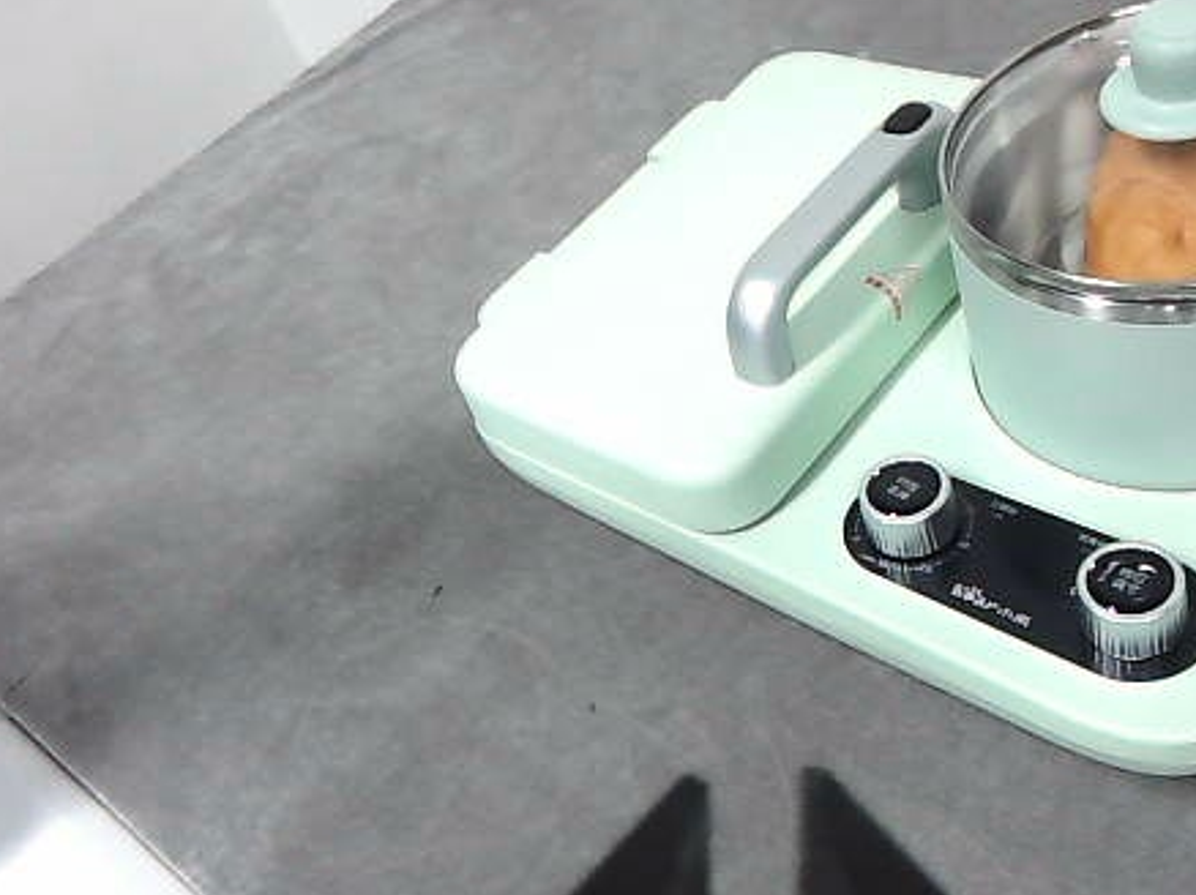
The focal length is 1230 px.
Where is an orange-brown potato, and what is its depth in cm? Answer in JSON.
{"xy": [1167, 216], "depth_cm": 39.6}
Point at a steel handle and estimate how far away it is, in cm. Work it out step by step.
Pixel: (899, 154)
Opposite edges: (733, 360), (946, 111)
Size in pixels = sqrt((946 - 733)**2 + (360 - 111)**2) = 328 px
True size ~ 13.0 cm
Distance = focal length * true size / size in pixels = 1230 * 13.0 / 328 = 48.8 cm
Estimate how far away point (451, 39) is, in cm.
89.7
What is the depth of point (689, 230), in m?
0.53
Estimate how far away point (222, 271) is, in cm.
77.1
